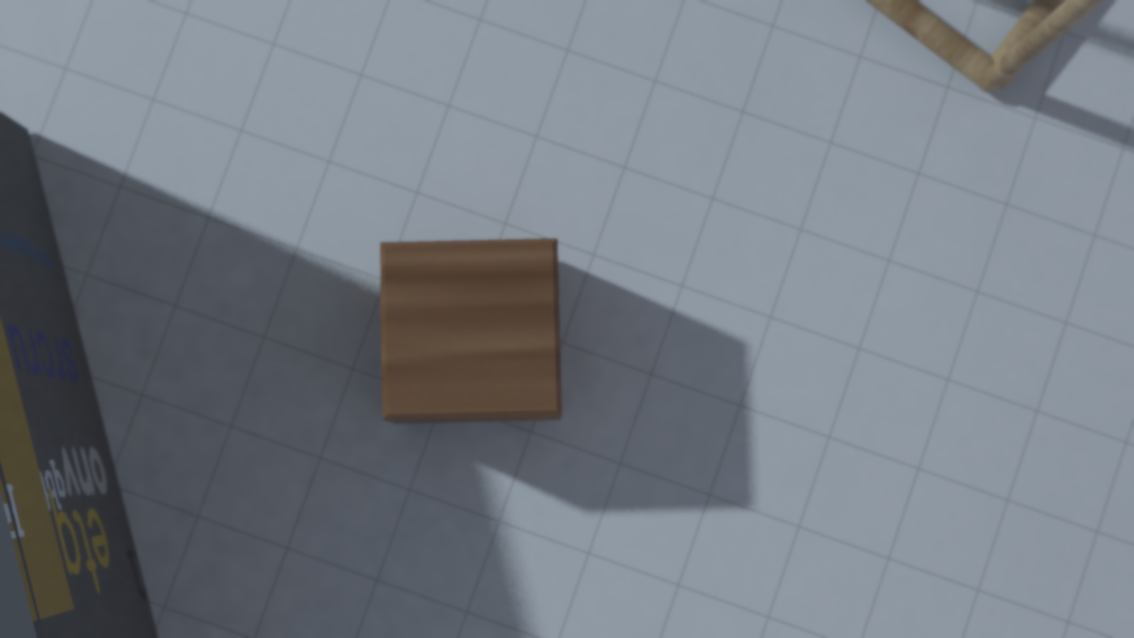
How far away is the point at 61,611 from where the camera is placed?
243 mm

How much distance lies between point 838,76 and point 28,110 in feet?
0.472

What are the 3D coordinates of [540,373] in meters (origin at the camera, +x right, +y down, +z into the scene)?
(-0.004, 0.009, 0.271)

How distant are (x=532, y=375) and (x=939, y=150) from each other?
88 mm

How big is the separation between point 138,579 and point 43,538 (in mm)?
49

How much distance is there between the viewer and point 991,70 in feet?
0.971

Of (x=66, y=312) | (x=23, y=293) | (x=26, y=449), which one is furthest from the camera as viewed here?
(x=66, y=312)

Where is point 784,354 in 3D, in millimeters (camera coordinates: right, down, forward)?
(38, 6, 301)

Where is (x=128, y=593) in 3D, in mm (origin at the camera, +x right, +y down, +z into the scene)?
(-72, 45, 282)

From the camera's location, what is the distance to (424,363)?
27.1cm

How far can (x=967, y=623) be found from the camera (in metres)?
0.297

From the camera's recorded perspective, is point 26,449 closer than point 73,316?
Yes

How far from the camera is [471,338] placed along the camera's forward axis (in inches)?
10.69

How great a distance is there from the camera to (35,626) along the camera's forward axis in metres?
0.232

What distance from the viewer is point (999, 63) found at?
0.291 metres

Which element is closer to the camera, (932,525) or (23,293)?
(23,293)

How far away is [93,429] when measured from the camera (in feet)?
0.948

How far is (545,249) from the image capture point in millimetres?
273

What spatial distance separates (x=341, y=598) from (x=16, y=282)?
7.7 cm

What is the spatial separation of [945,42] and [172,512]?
15.8 cm

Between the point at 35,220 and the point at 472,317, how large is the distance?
78 millimetres

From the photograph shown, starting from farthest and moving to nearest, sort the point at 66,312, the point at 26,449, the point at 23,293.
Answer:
the point at 66,312
the point at 23,293
the point at 26,449
